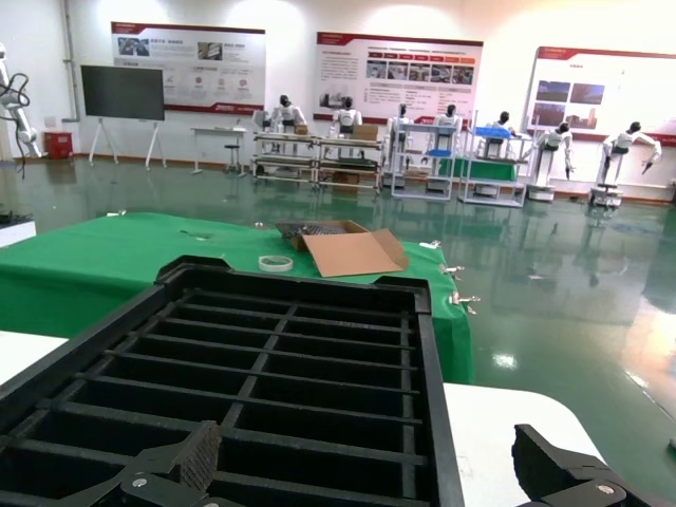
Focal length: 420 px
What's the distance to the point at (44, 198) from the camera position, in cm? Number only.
450
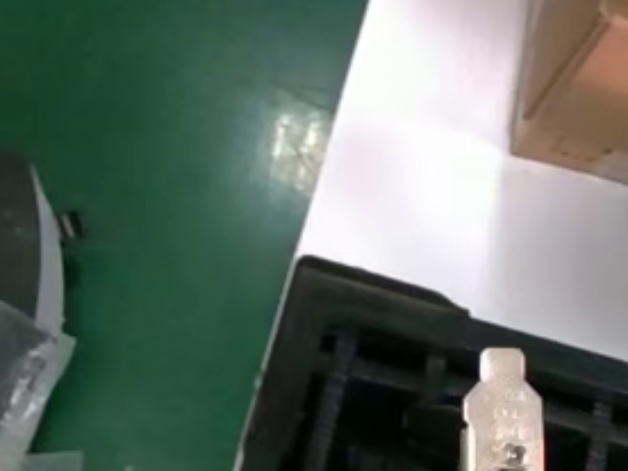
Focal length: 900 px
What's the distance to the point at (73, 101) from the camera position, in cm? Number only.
131
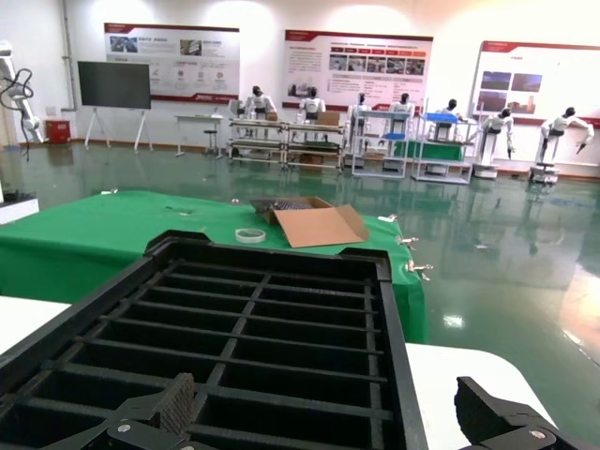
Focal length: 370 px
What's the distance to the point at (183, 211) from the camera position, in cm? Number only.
132
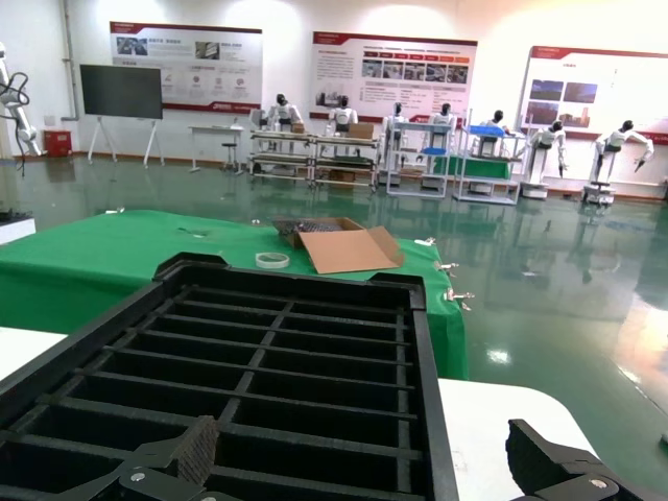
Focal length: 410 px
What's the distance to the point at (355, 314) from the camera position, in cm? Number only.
51
